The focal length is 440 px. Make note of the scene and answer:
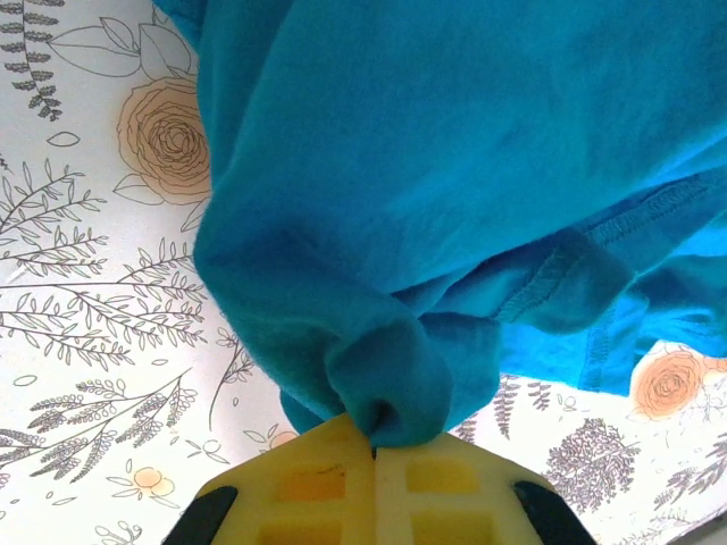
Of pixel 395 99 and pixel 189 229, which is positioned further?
pixel 189 229

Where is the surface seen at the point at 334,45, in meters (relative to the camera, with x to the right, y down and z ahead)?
(-0.006, -0.041, 0.080)

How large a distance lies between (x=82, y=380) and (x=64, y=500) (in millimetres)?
56

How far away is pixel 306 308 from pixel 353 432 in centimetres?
2.4

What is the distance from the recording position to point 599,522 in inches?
9.69

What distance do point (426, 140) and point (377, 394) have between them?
4.9 centimetres

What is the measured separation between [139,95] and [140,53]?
0.013m

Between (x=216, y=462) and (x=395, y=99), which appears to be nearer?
(x=395, y=99)

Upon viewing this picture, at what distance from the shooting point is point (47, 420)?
0.168 metres

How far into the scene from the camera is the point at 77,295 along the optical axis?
0.513ft

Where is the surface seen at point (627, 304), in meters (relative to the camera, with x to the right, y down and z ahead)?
(0.094, 0.011, 0.158)

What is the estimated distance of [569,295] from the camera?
0.431 ft

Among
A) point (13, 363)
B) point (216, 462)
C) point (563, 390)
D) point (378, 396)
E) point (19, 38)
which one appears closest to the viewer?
point (378, 396)

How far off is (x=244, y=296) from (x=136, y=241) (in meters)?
0.094

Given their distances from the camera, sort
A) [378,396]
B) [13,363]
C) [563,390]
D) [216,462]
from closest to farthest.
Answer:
[378,396], [13,363], [216,462], [563,390]

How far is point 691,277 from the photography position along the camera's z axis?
7.24 inches

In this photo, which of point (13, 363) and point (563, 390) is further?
point (563, 390)

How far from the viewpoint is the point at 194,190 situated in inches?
6.04

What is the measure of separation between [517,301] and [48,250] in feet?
0.513

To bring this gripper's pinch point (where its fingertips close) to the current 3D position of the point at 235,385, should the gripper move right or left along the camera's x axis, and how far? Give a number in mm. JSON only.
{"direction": "left", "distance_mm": 55}

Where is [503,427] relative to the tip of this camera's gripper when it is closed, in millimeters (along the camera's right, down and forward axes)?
(64, 40, 118)

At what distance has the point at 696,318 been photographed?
0.617 feet

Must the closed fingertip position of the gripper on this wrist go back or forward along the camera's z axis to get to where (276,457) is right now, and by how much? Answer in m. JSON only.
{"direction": "back", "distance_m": 0.021}

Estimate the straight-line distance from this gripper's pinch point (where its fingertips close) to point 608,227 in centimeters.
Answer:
9.2

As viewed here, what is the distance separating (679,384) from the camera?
0.742ft

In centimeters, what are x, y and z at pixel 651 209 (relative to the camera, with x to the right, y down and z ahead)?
(8.5, -1.9, 13.1)

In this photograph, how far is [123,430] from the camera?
0.575 feet
